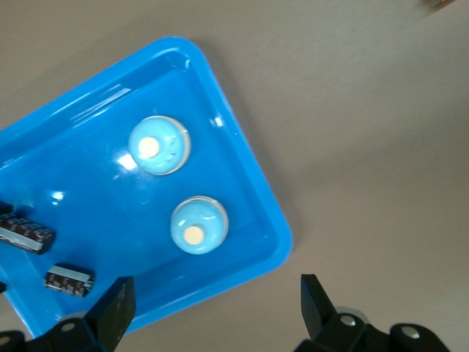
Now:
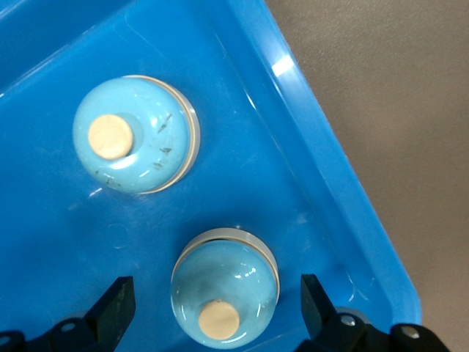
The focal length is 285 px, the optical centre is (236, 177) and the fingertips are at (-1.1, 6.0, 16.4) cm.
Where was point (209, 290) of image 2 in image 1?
[190, 221]
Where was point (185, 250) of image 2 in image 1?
[180, 205]
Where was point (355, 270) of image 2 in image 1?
[263, 220]
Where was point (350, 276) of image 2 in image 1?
[263, 225]
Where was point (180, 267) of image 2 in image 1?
[176, 212]
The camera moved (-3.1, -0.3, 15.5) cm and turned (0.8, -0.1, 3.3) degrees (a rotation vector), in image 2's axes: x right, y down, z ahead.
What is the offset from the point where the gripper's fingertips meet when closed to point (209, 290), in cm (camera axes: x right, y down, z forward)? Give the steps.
Match in image 1: (190, 221)
Lens distortion: small
With the camera's turn undone = (190, 221) rotated by (-0.8, 0.1, -3.3) degrees = (193, 228)
Shift in y = 228 - 290 = -62 px
Pixels from centre = 228 - 177 = 51 px
Depth = (focal length × move down - pixels from centre × move ahead) / shift = (285 × (-0.3) - 51 × 15.5) / (-62) = (-85.5 - 790.5) / (-62) = -876 / (-62) = 14.1 cm
Right of the camera = (x - centre x) × depth / focal length = (209 - 236) × 14.1 / 285 = -1.3 cm
Down from the camera = (y - centre y) × depth / focal length = (290 - 177) × 14.1 / 285 = 5.6 cm
Offset = (right, down, depth) - fingertips = (-1.3, 5.6, 14.1) - (-1.1, 6.0, 16.4) = (-0.2, -0.4, -2.3) cm
Between the fingers? yes
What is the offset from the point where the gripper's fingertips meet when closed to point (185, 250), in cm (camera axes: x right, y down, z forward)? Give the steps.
Match in image 1: (180, 205)
Lens distortion: small
With the camera's turn undone = (180, 205) rotated by (-0.8, 0.1, -3.3) degrees = (182, 212)
Shift in y = 212 - 250 = -38 px
Pixels from centre = 212 - 177 = 35 px
Depth = (focal length × move down - pixels from centre × move ahead) / shift = (285 × (-0.3) - 35 × 15.5) / (-38) = (-85.5 - 542.5) / (-38) = -628 / (-38) = 16.5 cm
Right of the camera = (x - centre x) × depth / focal length = (185 - 236) × 16.5 / 285 = -3.0 cm
Down from the camera = (y - centre y) × depth / focal length = (250 - 177) × 16.5 / 285 = 4.2 cm
Offset = (right, down, depth) - fingertips = (-3.0, 4.2, 16.5) - (-1.1, 6.0, 16.4) = (-1.9, -1.8, 0.1) cm
Between the fingers? maybe
